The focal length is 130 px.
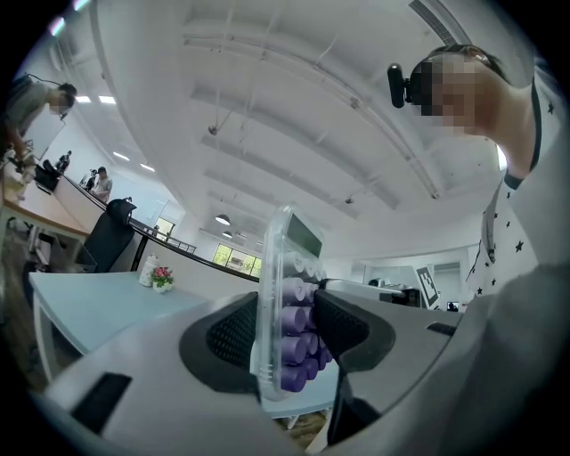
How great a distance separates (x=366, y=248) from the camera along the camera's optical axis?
3.669m

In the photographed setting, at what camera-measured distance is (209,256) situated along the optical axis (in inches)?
227.50

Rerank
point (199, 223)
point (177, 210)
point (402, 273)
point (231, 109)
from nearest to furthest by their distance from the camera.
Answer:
point (231, 109), point (402, 273), point (177, 210), point (199, 223)

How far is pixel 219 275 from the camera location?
89.4 centimetres

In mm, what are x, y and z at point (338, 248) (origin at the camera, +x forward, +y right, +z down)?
(4716, 1948, 878)

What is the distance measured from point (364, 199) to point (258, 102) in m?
3.488

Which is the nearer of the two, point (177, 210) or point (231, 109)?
point (231, 109)

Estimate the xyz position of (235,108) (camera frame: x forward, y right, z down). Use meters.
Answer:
(1.940, -0.938, -2.182)

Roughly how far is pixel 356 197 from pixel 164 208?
6743 millimetres

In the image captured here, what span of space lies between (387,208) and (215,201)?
6.541m

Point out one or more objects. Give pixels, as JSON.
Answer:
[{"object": "calculator", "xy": [288, 306]}]

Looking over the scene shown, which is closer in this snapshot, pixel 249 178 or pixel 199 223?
pixel 249 178

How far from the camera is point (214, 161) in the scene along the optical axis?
3.697 metres

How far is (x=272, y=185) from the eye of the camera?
4.200 metres

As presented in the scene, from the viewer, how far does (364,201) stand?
3.530m

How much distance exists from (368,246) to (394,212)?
1.246 meters

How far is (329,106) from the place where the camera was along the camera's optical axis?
1.677 meters

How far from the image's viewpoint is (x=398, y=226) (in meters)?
2.913
